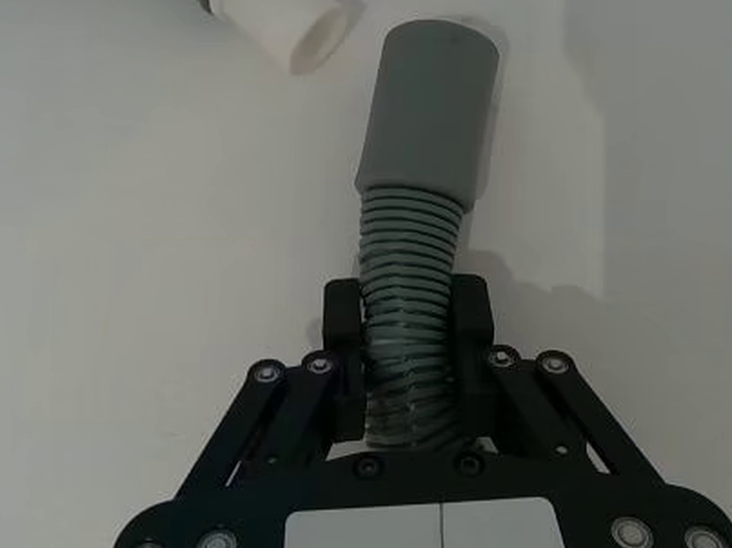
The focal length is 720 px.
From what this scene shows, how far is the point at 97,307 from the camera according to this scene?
0.613ft

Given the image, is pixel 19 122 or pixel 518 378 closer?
pixel 518 378

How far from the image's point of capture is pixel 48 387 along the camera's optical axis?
187mm

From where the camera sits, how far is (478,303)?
16.4 centimetres

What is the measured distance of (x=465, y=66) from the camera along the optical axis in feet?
0.547

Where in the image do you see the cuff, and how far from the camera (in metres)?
(427, 102), 0.165 metres

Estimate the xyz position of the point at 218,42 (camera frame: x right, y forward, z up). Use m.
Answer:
(-0.039, 0.187, 0.062)

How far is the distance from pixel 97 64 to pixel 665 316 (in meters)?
0.160

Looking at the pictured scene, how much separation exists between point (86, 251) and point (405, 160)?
89 mm

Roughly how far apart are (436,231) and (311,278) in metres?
0.033

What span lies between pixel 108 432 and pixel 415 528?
10.4 centimetres

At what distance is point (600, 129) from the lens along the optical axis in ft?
0.543

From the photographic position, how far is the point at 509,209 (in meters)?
0.169

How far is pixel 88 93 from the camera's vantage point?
19.4 cm

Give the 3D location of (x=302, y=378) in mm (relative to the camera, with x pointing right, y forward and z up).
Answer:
(-13, 151, -22)

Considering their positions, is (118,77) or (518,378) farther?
(118,77)

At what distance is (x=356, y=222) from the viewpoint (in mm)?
174
